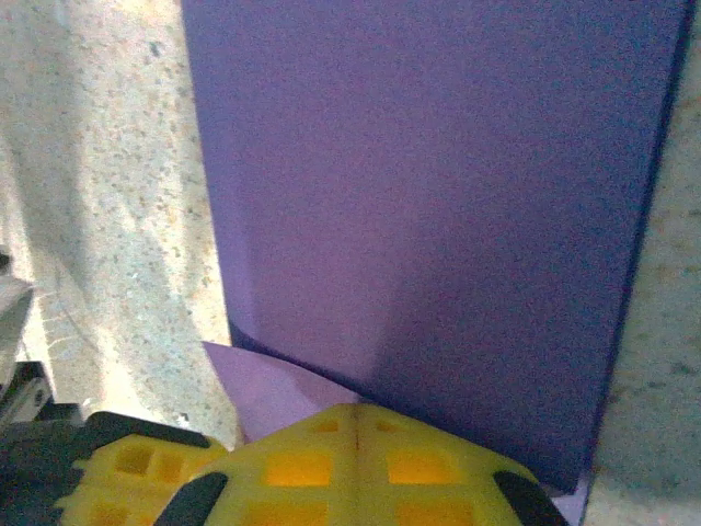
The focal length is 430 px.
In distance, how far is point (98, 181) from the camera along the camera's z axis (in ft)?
0.57

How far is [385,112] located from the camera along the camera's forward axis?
0.07 metres

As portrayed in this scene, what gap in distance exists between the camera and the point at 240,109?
0.329 feet

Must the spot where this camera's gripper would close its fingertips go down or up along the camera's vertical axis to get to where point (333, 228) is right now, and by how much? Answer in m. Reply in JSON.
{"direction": "up", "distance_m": 0.043}

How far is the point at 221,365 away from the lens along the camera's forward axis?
13.5 centimetres

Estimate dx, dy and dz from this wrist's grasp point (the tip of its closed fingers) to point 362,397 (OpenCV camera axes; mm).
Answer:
(1, -6, 3)

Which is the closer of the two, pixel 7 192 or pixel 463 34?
pixel 463 34

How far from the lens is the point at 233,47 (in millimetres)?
96

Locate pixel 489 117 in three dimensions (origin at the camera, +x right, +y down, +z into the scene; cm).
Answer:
(2.0, -2.2, 6.4)

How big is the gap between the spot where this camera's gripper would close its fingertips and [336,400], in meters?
0.01

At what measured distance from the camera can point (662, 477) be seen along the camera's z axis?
6.1cm

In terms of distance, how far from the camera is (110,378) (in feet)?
0.78

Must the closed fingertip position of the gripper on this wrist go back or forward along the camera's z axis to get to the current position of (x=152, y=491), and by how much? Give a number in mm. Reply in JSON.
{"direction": "forward", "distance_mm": 31}

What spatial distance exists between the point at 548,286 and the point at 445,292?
0.02 m

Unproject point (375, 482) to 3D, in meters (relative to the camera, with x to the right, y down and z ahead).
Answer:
(0.003, 0.031, 0.061)

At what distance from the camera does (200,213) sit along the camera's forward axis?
12.7cm

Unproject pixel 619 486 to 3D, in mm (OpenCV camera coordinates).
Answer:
(41, 34, 65)

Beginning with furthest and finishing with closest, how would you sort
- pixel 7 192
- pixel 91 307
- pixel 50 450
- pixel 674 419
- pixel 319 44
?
pixel 7 192
pixel 91 307
pixel 50 450
pixel 319 44
pixel 674 419

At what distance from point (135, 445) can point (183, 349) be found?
0.121 feet

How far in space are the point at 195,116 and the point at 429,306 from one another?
0.08 meters

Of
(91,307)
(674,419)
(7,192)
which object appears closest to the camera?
(674,419)

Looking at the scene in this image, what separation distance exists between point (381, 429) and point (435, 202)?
42 mm

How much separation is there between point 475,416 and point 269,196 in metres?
0.07

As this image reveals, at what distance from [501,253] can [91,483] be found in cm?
12.7

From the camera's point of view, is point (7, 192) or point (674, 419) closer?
point (674, 419)

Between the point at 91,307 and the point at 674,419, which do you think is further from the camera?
the point at 91,307

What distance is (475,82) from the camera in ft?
0.21
